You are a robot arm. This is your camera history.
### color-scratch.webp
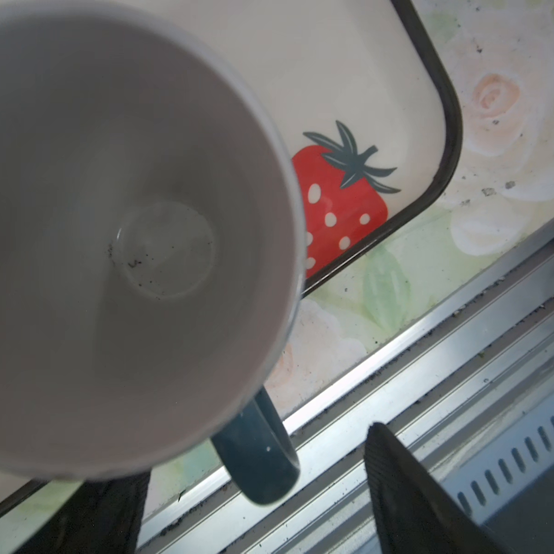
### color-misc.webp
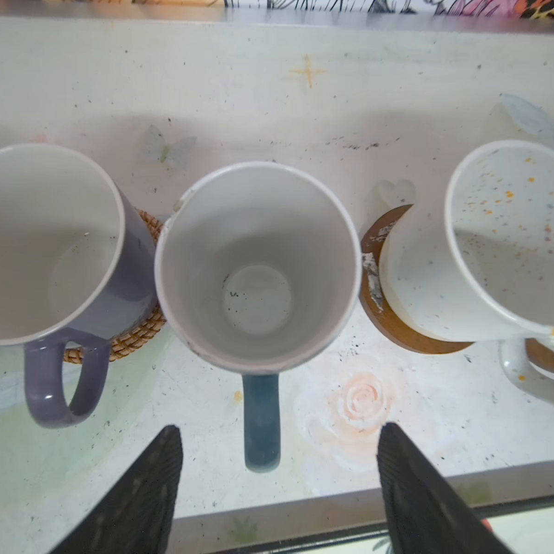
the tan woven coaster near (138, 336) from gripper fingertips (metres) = 0.153
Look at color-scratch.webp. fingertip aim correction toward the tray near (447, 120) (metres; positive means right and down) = [+0.102, -0.079]
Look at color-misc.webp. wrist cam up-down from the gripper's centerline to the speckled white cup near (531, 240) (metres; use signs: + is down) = -0.017
